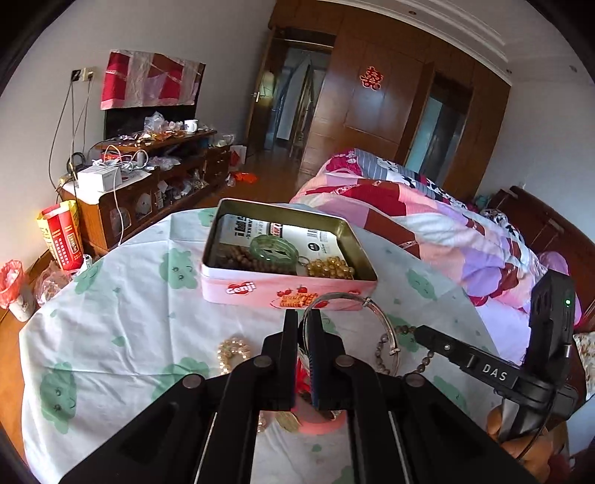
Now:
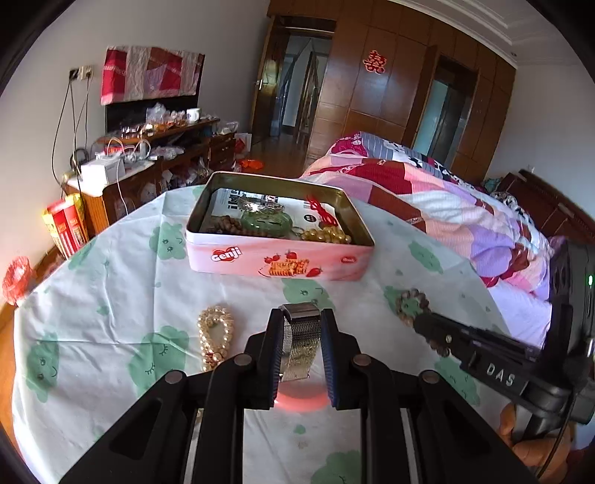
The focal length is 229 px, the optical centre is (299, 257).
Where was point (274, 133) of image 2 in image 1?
[268, 146]
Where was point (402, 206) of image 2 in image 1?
[397, 230]
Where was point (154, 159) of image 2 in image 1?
[151, 169]
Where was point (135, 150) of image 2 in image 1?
[132, 159]
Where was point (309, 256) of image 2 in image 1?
[318, 290]
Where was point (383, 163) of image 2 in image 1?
[378, 184]
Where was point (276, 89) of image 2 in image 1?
[272, 102]
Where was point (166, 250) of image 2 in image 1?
[177, 279]
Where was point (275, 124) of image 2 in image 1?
[269, 137]
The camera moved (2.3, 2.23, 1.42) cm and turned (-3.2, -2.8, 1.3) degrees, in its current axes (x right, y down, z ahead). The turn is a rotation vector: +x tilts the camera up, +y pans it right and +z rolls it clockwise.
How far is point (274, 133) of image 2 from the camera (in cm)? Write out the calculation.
Match in image 1: (268, 146)
Lens distortion: too large to triangulate
Depth by eye ~ 358.5 cm
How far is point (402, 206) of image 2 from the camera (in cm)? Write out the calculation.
Match in image 1: (397, 230)
Lens distortion: too large to triangulate
Depth by eye ~ 57.0 cm
